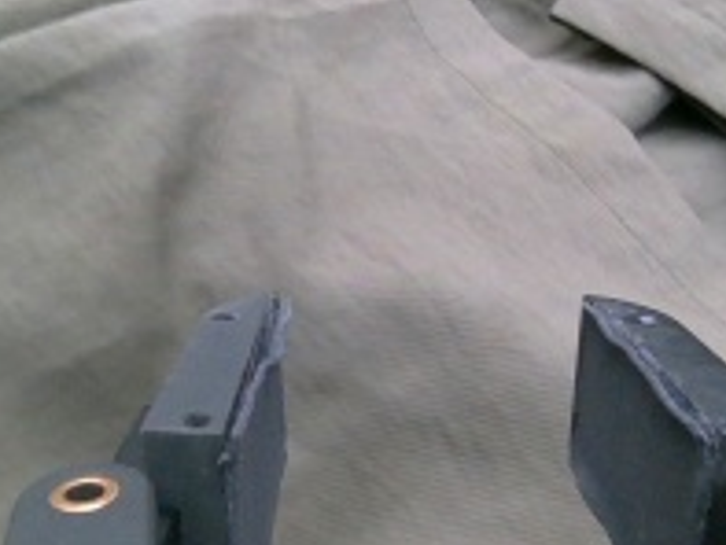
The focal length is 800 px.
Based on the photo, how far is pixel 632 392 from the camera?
0.081 metres

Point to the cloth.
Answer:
(138,152)

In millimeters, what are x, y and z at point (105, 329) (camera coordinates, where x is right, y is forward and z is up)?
(-41, 126, -9)

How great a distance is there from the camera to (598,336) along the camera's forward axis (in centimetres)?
8.7

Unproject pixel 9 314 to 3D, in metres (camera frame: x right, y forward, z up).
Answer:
(-0.054, 0.121, -0.007)

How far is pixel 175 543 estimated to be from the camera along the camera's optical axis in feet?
0.226

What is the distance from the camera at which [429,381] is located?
130 mm

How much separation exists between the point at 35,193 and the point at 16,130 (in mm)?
13

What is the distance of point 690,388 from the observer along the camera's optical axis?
0.242 ft

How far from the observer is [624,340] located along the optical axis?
0.274 ft

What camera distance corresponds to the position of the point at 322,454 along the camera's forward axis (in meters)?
0.123

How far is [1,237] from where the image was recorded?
0.429ft
